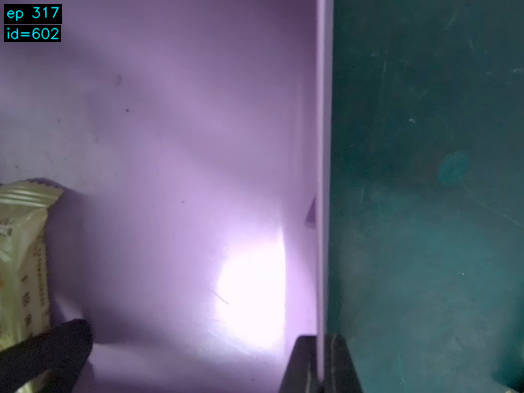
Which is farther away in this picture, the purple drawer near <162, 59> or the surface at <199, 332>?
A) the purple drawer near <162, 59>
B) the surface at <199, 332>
B
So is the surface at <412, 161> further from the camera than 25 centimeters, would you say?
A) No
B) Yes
A
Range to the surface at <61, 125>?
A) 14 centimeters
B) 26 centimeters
A
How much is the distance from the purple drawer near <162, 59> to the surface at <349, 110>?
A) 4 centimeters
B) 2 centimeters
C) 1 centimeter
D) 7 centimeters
D
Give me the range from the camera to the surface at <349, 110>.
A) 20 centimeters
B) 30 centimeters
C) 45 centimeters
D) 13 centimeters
D
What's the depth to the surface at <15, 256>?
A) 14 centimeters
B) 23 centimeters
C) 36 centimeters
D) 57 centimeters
A
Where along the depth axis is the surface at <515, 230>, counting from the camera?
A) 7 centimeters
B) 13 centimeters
B
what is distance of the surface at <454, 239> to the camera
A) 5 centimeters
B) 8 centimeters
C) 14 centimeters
C
